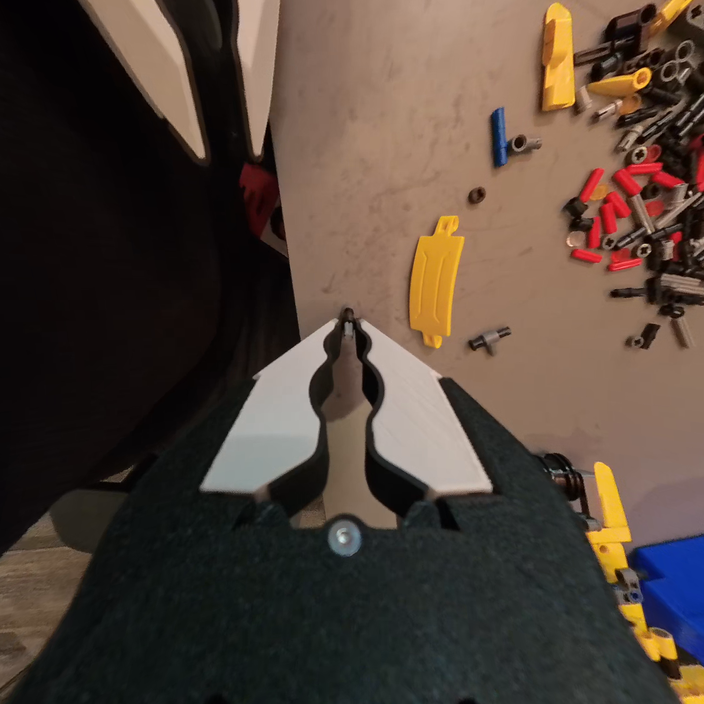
I want to know how far pixel (11,579) is from pixel (315,466). Measure in m. A rough figure will do. Number only.
2.13
Pixel (315,466) or pixel (167,134): which one is nearer the camera?
pixel (315,466)
Can you measure pixel (316,259) to pixel (476,286), in m? A rough figure will do. Number only.
0.09
Compute the depth of pixel (476,286) in camera coordinates. Measure in m. A rough figure will do. Number only.
0.17
